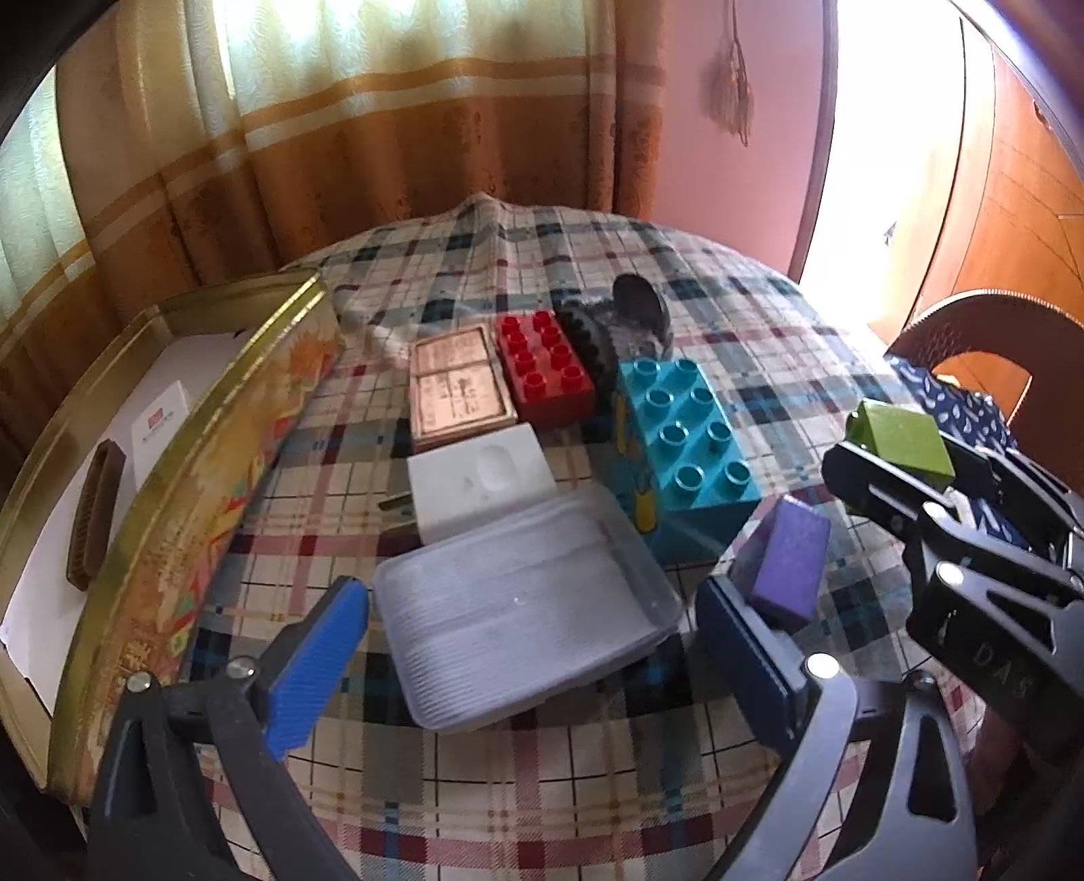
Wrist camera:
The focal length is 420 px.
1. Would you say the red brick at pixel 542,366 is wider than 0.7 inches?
Yes.
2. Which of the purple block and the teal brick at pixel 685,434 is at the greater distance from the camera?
teal brick
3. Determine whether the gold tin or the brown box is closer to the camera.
gold tin
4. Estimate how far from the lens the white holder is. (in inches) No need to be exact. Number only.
5
